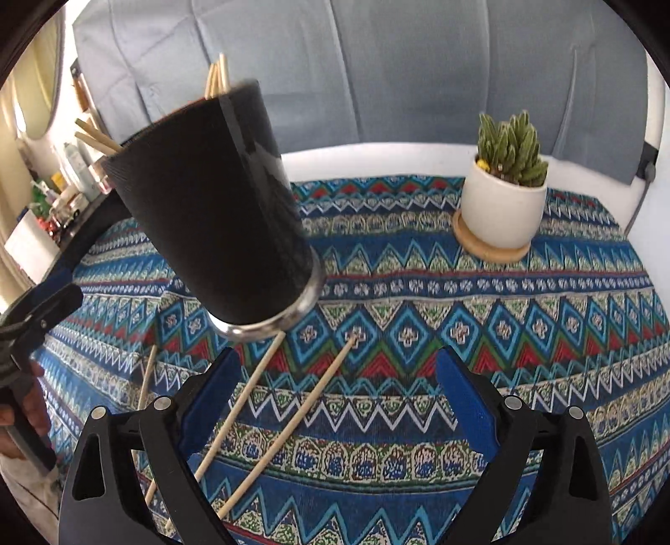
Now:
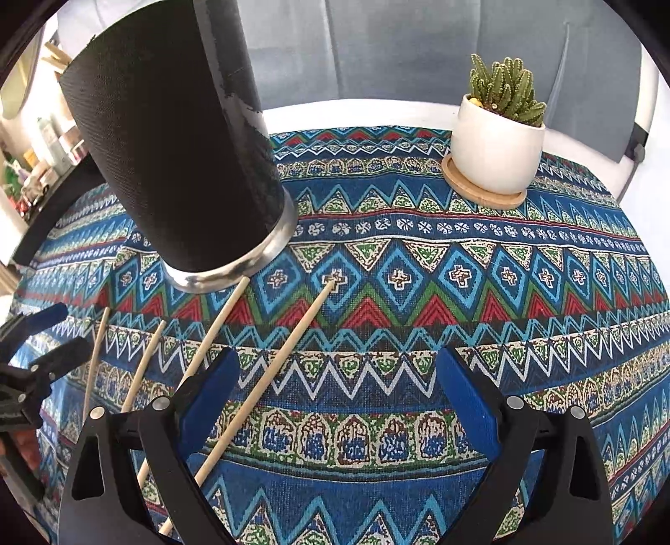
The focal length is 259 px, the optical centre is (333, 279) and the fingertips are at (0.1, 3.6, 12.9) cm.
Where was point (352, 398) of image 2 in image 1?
[365, 431]
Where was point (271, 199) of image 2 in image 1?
[298, 256]
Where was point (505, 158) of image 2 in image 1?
[508, 217]
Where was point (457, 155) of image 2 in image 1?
[465, 214]
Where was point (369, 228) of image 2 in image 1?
[385, 289]
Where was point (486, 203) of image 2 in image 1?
[491, 259]
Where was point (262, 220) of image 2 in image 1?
[290, 277]
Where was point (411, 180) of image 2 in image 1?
[424, 238]
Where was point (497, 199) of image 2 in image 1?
[501, 254]
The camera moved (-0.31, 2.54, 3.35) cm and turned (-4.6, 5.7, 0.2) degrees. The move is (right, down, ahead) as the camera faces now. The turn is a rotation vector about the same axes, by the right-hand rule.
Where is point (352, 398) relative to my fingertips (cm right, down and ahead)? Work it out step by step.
Match in image 1: (365, 431)
Lens distortion: too large to triangulate
Depth by eye ≈ 10.9 cm
Right of the camera ≈ 0.9 cm
Down from the camera ≈ 5.4 cm
From the fingertips = (right, down, depth) - fingertips = (0.9, 5.4, 10.9) - (0.1, 3.6, 12.9) = (0.8, 1.8, -2.0) cm
Is that point where the fingertips would close? maybe
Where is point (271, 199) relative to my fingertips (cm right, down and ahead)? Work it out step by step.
Match in image 1: (298, 256)
Lens distortion: too large to triangulate
Depth by eye ≈ 15.2 cm
Right of the camera ≈ -3.9 cm
Down from the camera ≈ -5.0 cm
From the fingertips = (right, down, depth) - fingertips = (-3.9, -5.0, 15.2) - (0.1, 3.6, 12.9) = (-4.0, -8.6, 2.3) cm
Is that point where the fingertips would close? no
